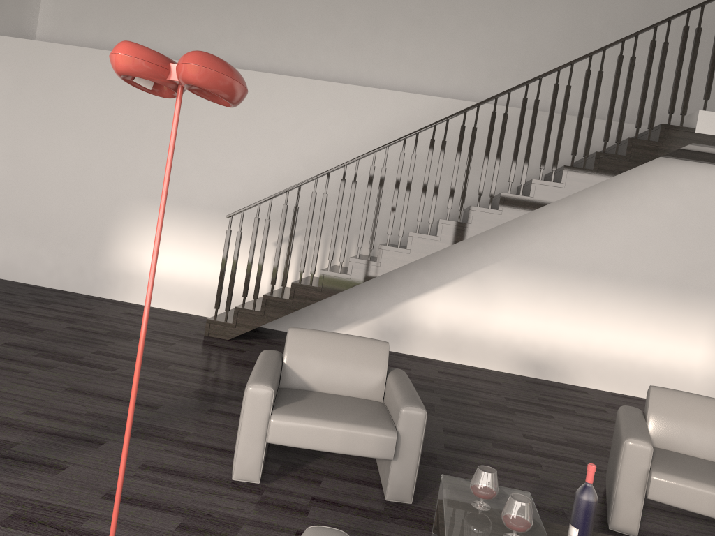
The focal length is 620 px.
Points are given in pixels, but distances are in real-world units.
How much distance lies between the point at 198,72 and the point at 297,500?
2306 mm

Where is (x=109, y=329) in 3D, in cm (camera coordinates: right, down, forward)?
(-242, 83, 605)

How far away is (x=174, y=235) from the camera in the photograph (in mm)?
7501

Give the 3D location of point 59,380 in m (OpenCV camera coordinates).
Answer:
(-2.08, 0.95, 4.32)

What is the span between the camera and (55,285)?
768 cm

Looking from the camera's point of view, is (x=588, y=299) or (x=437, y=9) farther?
(x=437, y=9)

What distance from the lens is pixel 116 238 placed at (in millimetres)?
7580

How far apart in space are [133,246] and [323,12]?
394 centimetres

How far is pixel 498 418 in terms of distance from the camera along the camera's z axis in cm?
516

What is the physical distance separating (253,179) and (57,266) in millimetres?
2708

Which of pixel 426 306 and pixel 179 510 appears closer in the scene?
pixel 179 510

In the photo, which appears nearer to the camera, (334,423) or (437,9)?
(334,423)

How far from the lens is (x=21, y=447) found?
3.19 meters

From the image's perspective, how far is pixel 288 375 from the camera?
3716 millimetres

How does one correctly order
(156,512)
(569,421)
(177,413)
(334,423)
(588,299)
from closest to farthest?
(156,512) < (334,423) < (177,413) < (569,421) < (588,299)

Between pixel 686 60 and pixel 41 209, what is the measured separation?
827 centimetres

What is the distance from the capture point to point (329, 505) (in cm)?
310

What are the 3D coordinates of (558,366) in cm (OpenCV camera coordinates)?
(229, 139, 702)

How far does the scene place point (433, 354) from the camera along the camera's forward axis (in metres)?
7.18

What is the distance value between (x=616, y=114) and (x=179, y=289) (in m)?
5.90

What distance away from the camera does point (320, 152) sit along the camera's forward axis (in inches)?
287

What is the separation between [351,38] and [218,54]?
71.9 inches

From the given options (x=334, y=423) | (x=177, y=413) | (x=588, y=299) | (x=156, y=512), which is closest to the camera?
(x=156, y=512)
